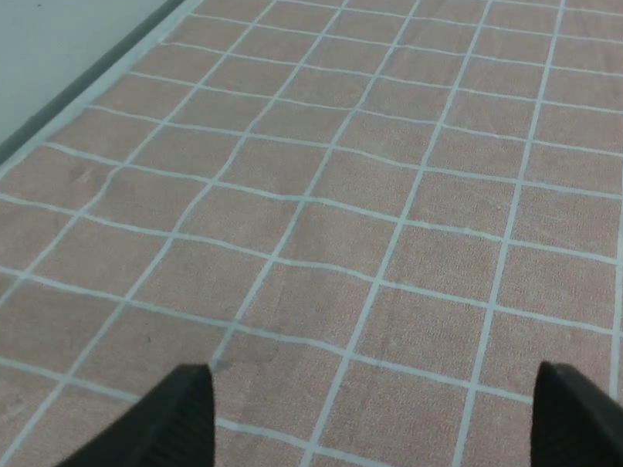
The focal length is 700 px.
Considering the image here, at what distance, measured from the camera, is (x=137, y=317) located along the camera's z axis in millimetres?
281

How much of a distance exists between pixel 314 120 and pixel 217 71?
8.0 centimetres

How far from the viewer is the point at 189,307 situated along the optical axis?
0.283 m

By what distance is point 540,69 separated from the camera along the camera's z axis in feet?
1.326

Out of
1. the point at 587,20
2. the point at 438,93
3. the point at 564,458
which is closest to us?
the point at 564,458

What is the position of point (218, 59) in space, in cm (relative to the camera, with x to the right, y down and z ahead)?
(-5.6, -10.7, 42.9)

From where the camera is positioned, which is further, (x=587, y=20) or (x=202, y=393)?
(x=587, y=20)

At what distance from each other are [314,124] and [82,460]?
0.990 ft

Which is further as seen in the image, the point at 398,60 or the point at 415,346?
the point at 398,60

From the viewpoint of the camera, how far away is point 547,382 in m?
0.107

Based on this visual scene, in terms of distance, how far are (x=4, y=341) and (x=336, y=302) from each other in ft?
0.420

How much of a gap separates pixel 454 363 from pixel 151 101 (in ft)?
0.772

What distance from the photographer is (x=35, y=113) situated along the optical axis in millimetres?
425

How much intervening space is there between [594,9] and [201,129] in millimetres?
276

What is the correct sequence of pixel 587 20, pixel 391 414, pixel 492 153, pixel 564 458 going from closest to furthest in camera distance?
1. pixel 564 458
2. pixel 391 414
3. pixel 492 153
4. pixel 587 20

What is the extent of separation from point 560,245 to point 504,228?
0.025 metres

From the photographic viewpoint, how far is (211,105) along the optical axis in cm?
39.2

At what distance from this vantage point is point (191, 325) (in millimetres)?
277

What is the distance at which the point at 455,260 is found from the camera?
29.4 centimetres

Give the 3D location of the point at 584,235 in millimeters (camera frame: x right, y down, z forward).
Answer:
(120, 1, 301)

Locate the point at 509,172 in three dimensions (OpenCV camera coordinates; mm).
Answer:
(97, -30, 336)

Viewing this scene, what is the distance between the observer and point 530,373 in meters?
0.251

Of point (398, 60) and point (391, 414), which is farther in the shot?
point (398, 60)
